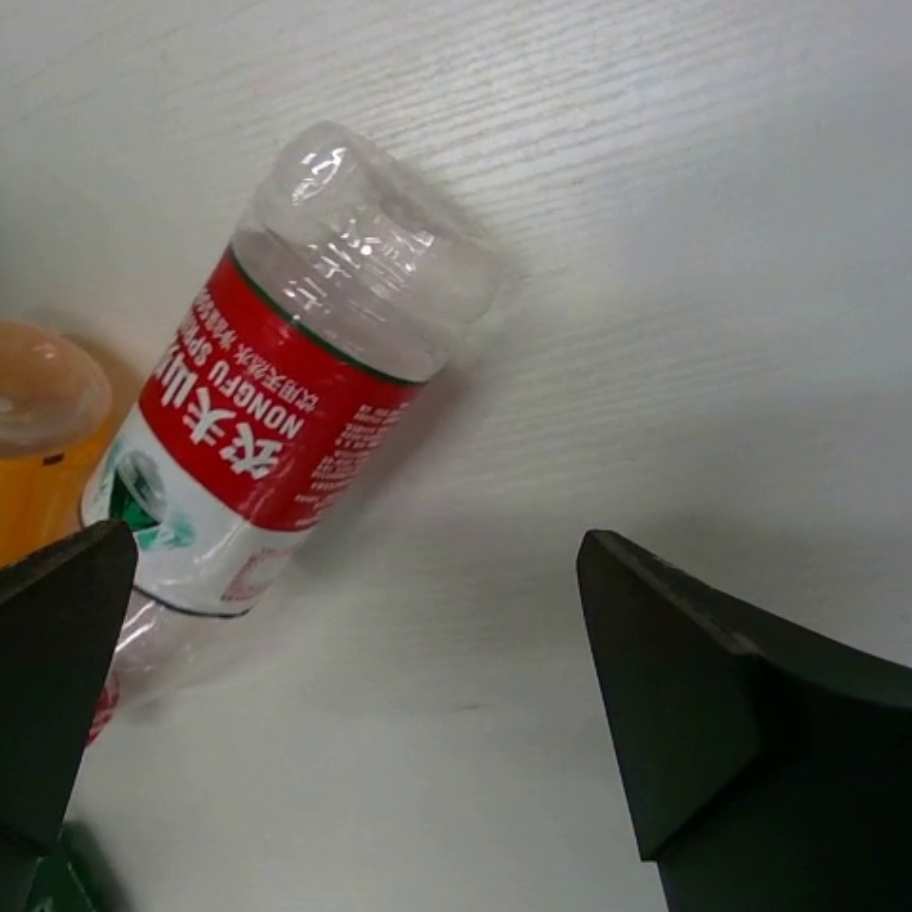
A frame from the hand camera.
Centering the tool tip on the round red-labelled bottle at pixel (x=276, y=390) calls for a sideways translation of 20 millimeters left.
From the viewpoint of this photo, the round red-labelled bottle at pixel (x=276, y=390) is 178 millimeters away.
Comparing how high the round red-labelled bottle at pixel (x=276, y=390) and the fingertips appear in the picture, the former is higher.
